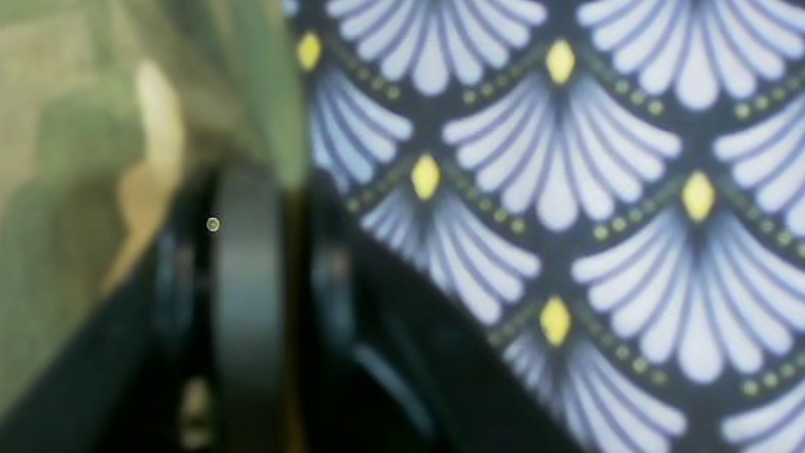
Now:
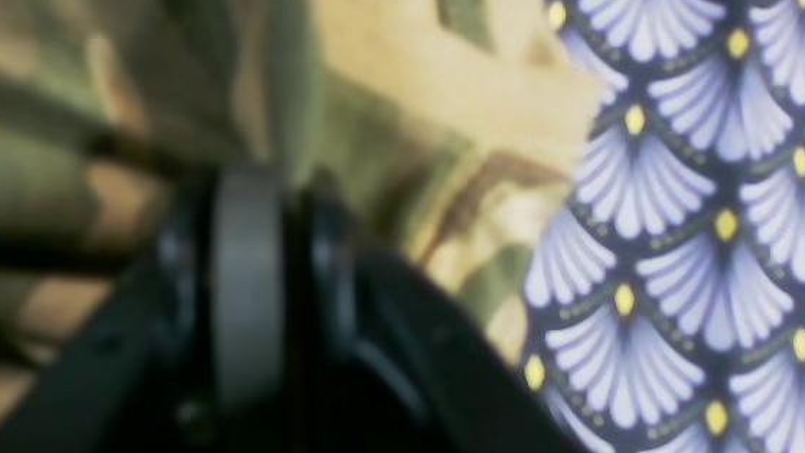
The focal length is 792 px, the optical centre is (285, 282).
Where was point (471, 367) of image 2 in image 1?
on the gripper
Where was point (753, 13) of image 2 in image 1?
out of view
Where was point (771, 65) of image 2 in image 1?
out of view
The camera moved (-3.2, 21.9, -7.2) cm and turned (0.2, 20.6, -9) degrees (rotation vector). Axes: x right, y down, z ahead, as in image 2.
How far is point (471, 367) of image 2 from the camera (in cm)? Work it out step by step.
Same point in image 1: it moves with the camera, so can't triangulate
Estimated depth ~ 7.9 cm
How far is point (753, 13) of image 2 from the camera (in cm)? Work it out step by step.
Same point in image 1: out of view, so can't triangulate
Estimated depth ~ 17.7 cm
